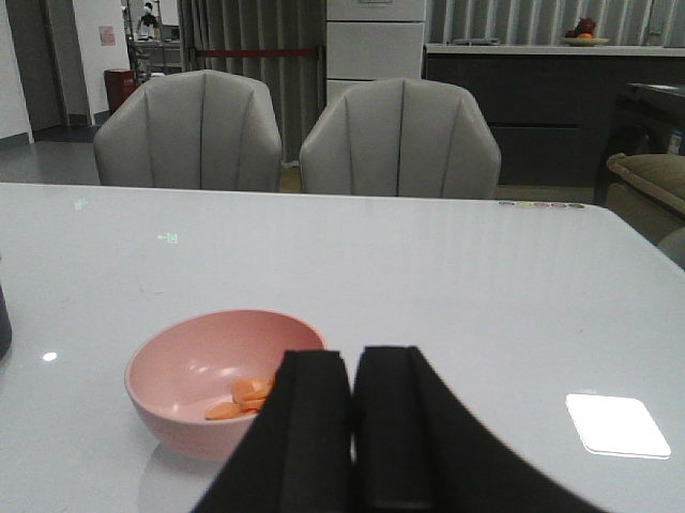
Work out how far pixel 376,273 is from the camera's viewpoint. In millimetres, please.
636 mm.
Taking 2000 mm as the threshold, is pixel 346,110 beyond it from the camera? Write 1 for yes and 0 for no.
0
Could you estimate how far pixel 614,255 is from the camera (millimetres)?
696 mm.
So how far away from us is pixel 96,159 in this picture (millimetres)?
1346 mm.
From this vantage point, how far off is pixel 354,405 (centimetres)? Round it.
10 cm.
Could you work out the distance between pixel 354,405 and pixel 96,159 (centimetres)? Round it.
141 cm.
